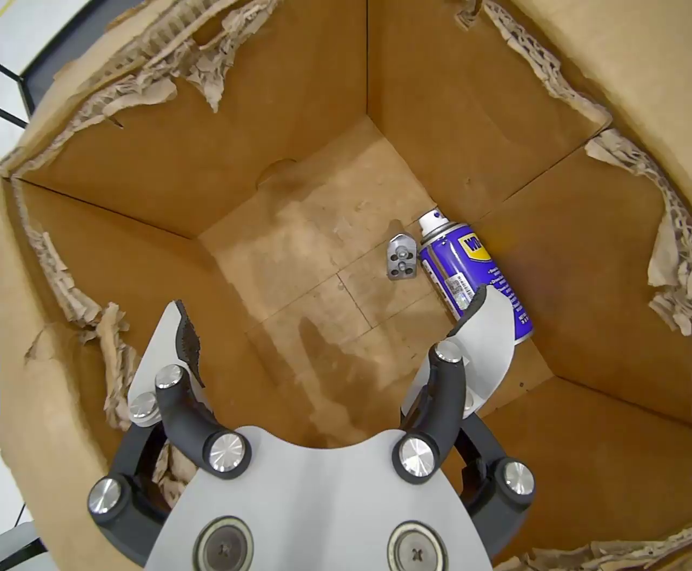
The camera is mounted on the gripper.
Measured from the camera, the small metal bracket at pixel (402, 263) is 21.6 cm away.
Seen from the camera, the can at pixel (465, 265) lies at a depth of 18.3 cm.
In camera coordinates, the surface at (365, 149) has a depth of 24.2 cm.
From the viewpoint of this photo, the surface at (385, 380) is 23.1 cm away.
Between the surface at (467, 103) and the surface at (265, 230), the nearer to the camera turns out to be the surface at (467, 103).
The range offset of the surface at (388, 328) beyond the surface at (409, 31) is 10.4 cm.
Seen from the camera, the surface at (92, 352) lies at a depth of 12.2 cm.
